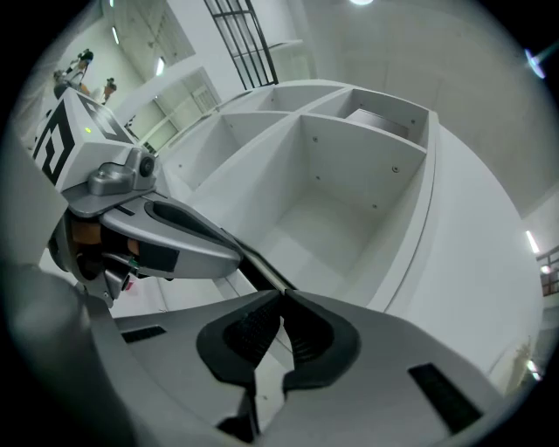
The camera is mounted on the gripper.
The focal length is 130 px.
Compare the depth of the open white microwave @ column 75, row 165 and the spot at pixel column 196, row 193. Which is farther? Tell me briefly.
I can't see the open white microwave here.

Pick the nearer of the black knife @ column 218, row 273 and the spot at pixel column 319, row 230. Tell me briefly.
I don't see the black knife anywhere in the frame.

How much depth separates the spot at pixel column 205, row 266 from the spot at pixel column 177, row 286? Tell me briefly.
Close to 33.2 cm.

